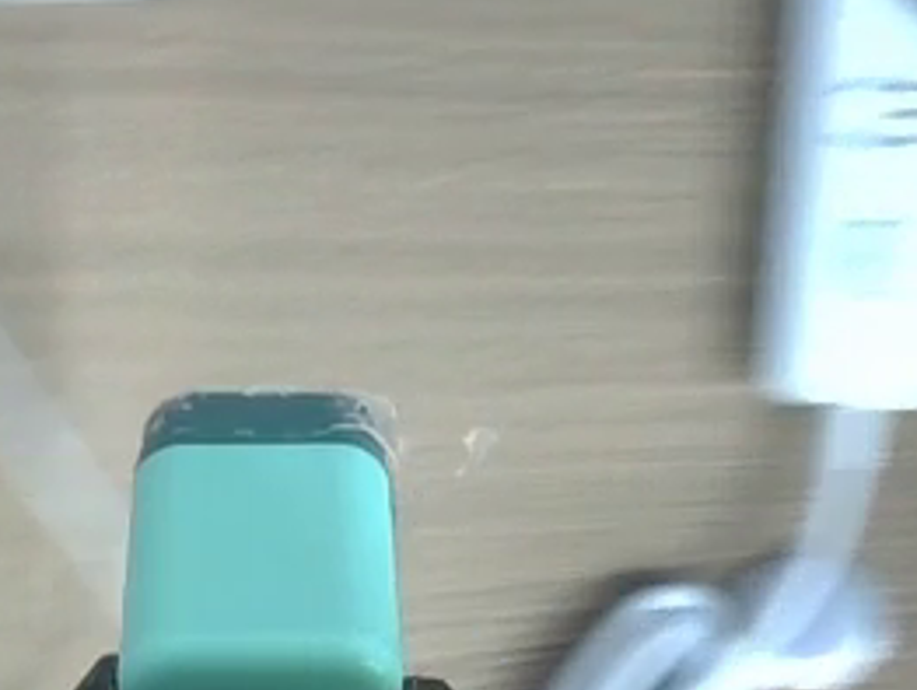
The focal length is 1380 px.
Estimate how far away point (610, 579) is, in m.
0.383
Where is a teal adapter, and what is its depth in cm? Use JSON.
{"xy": [260, 656], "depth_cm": 12.3}
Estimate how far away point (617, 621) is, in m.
0.383
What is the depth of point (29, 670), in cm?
33.6
